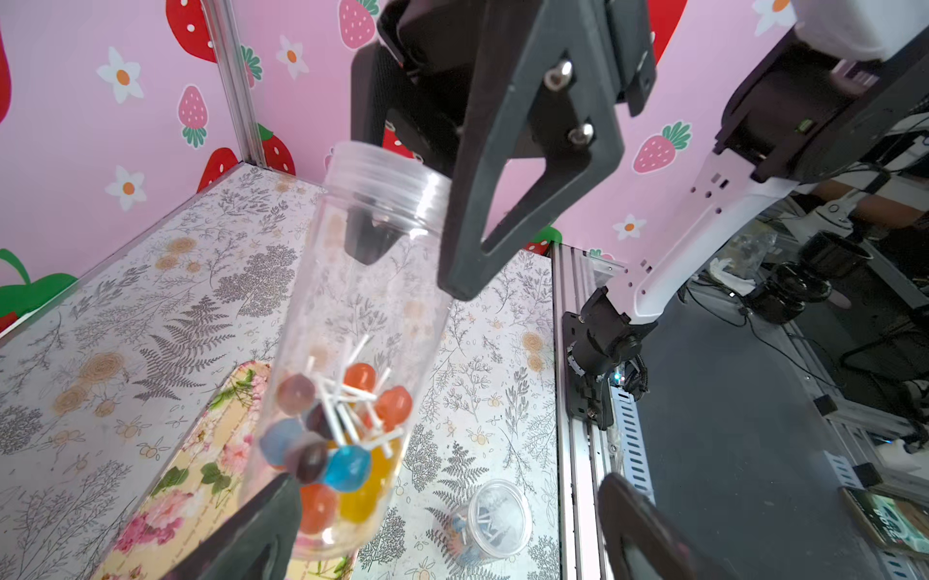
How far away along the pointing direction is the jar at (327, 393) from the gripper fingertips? 2.0 centimeters
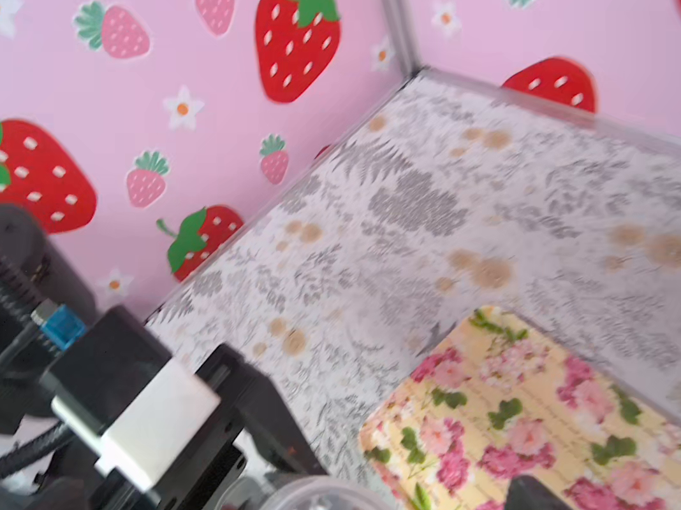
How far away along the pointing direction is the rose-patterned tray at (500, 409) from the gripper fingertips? 26.4 centimeters
